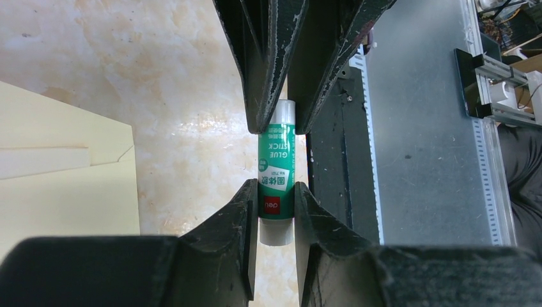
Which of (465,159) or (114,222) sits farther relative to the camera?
(465,159)

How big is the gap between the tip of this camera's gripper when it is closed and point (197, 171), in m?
0.174

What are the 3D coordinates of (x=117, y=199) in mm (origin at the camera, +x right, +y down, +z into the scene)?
(-148, 43, 257)

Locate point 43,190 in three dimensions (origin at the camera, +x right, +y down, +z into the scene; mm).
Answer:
(-196, 31, 230)

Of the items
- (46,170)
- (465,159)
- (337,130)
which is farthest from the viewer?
(465,159)

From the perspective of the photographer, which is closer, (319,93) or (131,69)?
(319,93)

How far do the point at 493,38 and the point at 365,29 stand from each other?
3432 mm

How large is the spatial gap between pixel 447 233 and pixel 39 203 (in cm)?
59.7

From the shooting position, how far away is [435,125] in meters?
0.551

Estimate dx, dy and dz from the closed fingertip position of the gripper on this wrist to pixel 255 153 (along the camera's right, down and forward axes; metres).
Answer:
(-0.025, -0.020, 0.191)

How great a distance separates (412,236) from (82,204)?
462 mm

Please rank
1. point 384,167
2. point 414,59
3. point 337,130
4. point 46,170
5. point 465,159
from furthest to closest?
point 465,159, point 414,59, point 384,167, point 337,130, point 46,170

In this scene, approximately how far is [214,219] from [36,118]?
0.789ft

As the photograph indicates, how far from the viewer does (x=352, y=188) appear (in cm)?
40.6

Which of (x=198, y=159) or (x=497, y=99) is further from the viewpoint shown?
(x=497, y=99)

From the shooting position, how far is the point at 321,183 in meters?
0.383

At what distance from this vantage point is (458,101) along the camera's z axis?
0.614 meters

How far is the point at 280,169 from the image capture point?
13.6cm

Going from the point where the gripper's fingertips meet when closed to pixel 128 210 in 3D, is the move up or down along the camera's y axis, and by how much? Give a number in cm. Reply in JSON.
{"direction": "down", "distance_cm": 3.5}

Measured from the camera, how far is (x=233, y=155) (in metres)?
0.325

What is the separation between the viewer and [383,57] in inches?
19.73

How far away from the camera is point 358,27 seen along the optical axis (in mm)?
114

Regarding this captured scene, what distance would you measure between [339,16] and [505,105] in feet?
2.762

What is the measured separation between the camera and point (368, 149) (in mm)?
437

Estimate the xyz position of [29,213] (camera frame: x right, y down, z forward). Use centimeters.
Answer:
(-20.1, 4.9, 22.3)

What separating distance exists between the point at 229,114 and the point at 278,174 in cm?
21.2

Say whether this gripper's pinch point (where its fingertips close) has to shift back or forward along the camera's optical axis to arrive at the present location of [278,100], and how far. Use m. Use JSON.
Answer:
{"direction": "back", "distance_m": 0.024}
